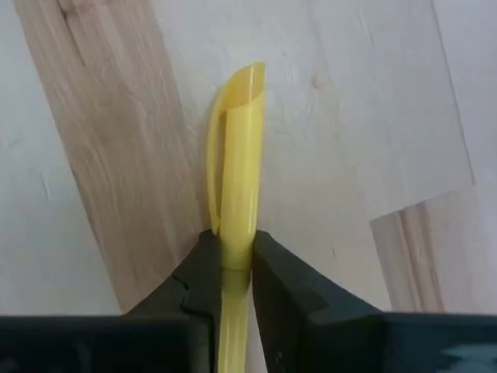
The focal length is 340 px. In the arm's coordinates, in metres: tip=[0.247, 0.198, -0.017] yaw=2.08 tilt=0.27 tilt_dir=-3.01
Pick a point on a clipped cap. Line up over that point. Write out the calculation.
Clipped cap: pixel (236, 240)
Where the gripper would land: (233, 246)
Gap right in the image: about -0.002 m
Gap up in the image: about 0.006 m
Image right, in the arm's axes = (cos(yaw), sin(yaw)) = (cos(2.08), sin(2.08)) = (-0.487, 0.873)
Image up, in the arm's axes = (-sin(yaw), cos(yaw)) = (-0.873, -0.487)
Move = gap right * image right + gap up * image up = -0.002 * (-0.487, 0.873) + 0.006 * (-0.873, -0.487) = (-0.004, -0.005) m
Target = tip + move = (0.247, 0.198) + (-0.004, -0.005) = (0.243, 0.193) m
Length of the move = sqrt((-0.004)^2 + (-0.005)^2) = 0.006 m
Already lined up (within 0.02 m)? 0.006 < 0.02, so yes
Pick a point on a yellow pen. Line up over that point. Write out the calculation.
Yellow pen: pixel (241, 155)
Where the gripper would land: (233, 246)
Gap right in the image: about 0.000 m
Gap up in the image: about 0.030 m
Image right, in the arm's axes = (cos(yaw), sin(yaw)) = (cos(2.08), sin(2.08)) = (-0.487, 0.873)
Image up, in the arm's axes = (-sin(yaw), cos(yaw)) = (-0.873, -0.487)
Move = gap right * image right + gap up * image up = 0.000 * (-0.487, 0.873) + 0.030 * (-0.873, -0.487) = (-0.026, -0.015) m
Target = tip + move = (0.247, 0.198) + (-0.026, -0.015) = (0.221, 0.183) m
Length of the move = sqrt((-0.026)^2 + (-0.015)^2) = 0.030 m
Already lined up (within 0.02 m)? 0.030 >= 0.02, so no
